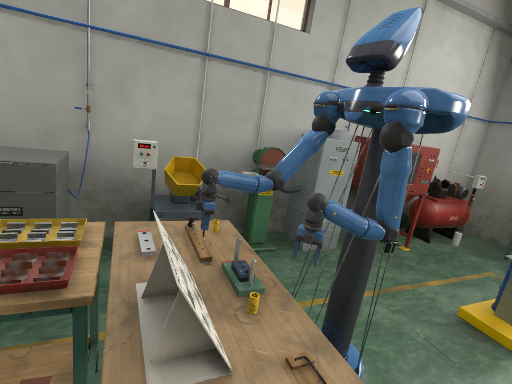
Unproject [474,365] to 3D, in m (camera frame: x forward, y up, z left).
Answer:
(2.045, -1.234, -1.554)

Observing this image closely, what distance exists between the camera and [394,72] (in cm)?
390.2

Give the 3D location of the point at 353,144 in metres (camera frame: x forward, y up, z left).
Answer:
(3.282, 0.542, -1.113)

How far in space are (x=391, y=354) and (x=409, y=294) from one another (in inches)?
39.81

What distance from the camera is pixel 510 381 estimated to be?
1950 millimetres

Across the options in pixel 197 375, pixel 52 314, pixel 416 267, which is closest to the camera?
pixel 197 375

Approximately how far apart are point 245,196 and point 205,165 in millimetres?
646

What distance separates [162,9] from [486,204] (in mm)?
5762

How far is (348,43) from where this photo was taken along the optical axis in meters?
3.498

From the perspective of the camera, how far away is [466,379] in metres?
1.909

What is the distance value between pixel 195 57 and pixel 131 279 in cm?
250.0

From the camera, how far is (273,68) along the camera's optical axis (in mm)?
3217

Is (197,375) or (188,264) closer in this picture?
(197,375)

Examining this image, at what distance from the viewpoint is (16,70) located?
2.362m

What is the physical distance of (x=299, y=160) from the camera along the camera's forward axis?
1336 mm

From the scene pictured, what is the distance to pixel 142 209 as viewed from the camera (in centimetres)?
309.6

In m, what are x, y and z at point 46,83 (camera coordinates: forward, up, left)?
(2.463, 0.930, 1.795)

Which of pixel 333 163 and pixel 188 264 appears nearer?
pixel 188 264

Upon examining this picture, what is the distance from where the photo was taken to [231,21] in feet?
9.523

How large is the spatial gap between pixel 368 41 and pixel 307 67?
2.423 m

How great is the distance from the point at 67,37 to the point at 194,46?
1074mm

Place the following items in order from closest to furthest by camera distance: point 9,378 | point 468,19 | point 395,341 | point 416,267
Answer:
point 9,378
point 395,341
point 416,267
point 468,19

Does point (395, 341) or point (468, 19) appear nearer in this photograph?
point (395, 341)
